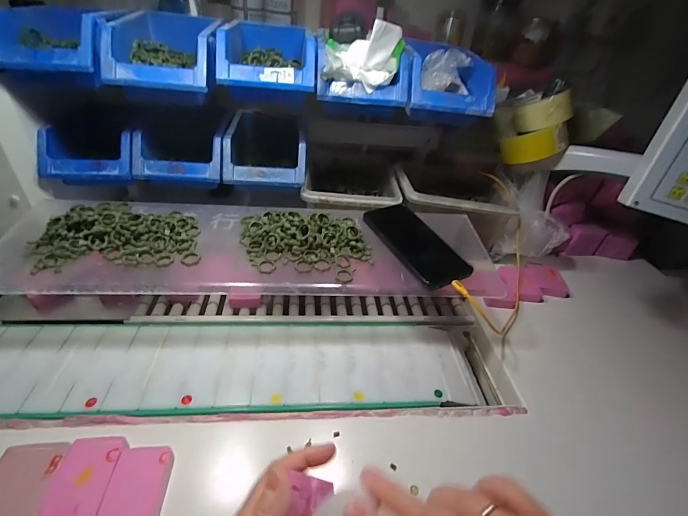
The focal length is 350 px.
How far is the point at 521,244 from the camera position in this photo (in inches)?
24.20

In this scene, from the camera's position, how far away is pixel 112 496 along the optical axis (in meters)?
0.297

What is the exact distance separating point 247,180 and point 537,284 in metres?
0.493

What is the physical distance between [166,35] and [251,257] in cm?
39.1

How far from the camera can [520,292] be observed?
562 millimetres

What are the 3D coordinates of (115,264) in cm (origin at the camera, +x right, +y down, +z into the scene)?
(-26.2, 0.8, 40.0)

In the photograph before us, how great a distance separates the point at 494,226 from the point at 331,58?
38.5cm

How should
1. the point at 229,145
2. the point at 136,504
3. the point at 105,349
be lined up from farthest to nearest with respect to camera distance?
the point at 229,145 > the point at 105,349 > the point at 136,504

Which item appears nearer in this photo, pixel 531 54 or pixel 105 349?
pixel 105 349

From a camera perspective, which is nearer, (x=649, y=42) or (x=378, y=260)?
(x=378, y=260)

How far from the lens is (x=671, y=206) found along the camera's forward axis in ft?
1.344

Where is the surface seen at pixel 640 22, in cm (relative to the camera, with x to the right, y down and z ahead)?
(64.6, -51.4, 76.1)

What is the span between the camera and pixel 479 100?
1.602 feet

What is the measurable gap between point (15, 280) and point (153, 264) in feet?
0.437

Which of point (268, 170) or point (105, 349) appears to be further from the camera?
point (268, 170)

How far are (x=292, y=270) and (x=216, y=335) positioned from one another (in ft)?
0.447

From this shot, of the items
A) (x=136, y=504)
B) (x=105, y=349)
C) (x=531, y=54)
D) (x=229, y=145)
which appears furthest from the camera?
(x=531, y=54)

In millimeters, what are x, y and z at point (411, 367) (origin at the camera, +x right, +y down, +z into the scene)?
(86, 139, 445)

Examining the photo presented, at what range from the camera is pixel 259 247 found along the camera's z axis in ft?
1.441

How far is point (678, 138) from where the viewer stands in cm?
39.0

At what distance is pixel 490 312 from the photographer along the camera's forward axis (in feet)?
1.755

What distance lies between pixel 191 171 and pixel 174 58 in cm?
16.5

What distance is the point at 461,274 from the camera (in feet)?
1.442
